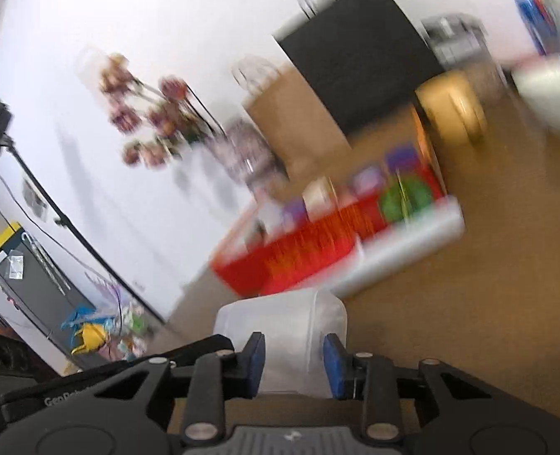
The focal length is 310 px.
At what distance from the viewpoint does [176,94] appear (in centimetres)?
63.0

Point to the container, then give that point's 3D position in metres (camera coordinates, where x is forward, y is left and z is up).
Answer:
(285, 330), at (0.152, -0.002, -0.053)

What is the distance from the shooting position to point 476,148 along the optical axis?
347mm

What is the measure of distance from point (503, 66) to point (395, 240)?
0.521m

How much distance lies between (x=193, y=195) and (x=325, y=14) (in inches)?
30.29

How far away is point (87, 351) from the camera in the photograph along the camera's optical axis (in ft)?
7.122

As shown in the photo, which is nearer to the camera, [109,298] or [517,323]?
[517,323]

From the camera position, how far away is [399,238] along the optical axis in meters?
0.273

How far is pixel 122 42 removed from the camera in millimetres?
783

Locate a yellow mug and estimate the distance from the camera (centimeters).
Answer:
(451, 106), 38.4 centimeters

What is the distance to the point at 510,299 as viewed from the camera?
16.1 centimetres

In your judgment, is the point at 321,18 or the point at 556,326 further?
the point at 321,18

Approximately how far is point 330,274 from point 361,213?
7.0 centimetres

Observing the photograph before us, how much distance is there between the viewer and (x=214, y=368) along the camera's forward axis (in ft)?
0.273

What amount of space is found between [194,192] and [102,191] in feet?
1.967

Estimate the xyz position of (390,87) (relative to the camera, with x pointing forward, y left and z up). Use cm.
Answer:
(52.4, -20.6, 27.5)

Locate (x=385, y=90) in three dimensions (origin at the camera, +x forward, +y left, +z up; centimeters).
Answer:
(53.3, -19.8, 27.1)

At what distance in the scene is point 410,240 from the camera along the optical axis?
0.266 metres
